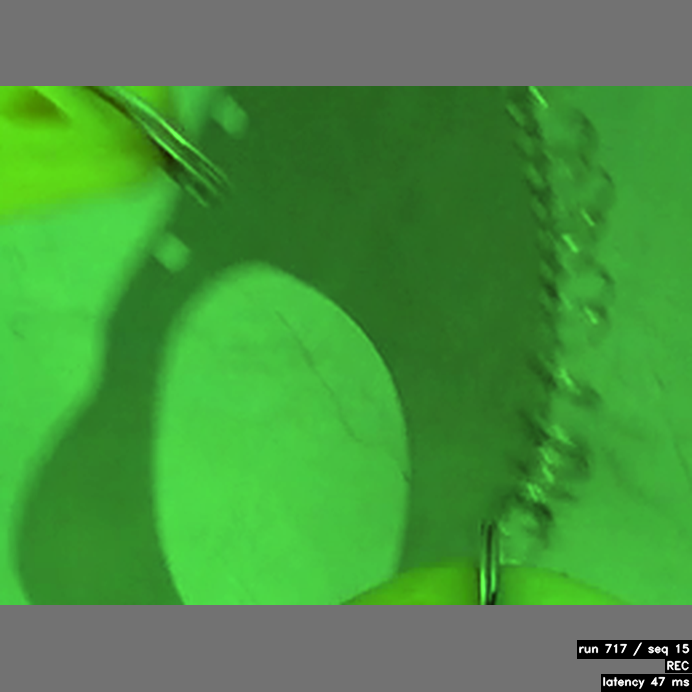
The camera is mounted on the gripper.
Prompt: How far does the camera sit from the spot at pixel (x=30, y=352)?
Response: 37.9 centimetres

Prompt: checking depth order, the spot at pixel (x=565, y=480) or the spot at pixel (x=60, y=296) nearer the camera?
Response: The spot at pixel (x=565, y=480)

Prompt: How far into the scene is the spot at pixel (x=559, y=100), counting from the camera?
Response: 32.2 centimetres

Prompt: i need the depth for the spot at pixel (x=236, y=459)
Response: 32.7 centimetres

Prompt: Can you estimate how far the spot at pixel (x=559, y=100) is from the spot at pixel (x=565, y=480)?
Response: 12.1 centimetres

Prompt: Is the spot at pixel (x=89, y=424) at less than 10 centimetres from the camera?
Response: No

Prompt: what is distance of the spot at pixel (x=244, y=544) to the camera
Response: 31.5 centimetres

